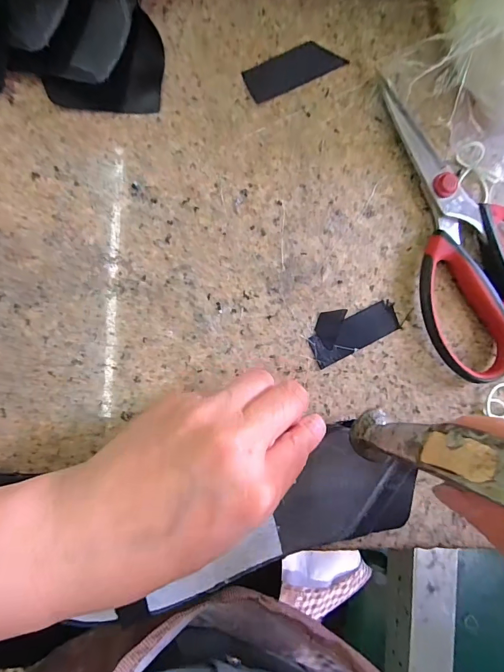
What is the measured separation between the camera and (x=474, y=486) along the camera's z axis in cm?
12.0

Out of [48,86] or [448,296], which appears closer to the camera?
[48,86]

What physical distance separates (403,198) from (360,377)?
0.112 metres

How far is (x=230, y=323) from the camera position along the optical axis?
0.211 metres

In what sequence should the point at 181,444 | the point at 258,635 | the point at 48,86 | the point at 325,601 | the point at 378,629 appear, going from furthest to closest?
the point at 378,629
the point at 325,601
the point at 258,635
the point at 48,86
the point at 181,444

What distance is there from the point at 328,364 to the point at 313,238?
7.5cm

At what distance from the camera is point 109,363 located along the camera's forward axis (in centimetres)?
20.2

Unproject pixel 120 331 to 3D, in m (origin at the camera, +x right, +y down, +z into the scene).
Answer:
(-0.072, -0.003, 0.202)

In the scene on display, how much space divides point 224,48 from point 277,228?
104 millimetres

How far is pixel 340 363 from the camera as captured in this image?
221mm

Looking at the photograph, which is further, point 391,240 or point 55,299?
point 391,240

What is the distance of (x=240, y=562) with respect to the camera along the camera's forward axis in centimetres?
19.7

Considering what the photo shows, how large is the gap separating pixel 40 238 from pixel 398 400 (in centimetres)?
22.4

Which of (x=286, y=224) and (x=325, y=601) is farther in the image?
(x=325, y=601)

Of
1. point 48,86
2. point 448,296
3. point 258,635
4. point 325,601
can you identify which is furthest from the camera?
point 325,601

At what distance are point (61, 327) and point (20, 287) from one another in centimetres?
2.9

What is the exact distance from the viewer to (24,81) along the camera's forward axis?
0.193 m

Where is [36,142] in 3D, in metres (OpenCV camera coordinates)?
(-0.113, -0.101, 0.194)

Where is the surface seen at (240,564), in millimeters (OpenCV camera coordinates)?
(-6, 122, 198)

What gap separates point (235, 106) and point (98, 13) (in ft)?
0.262

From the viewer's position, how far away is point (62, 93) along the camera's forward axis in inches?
7.66

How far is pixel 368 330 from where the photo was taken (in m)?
0.223

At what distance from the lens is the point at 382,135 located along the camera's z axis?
0.732 feet
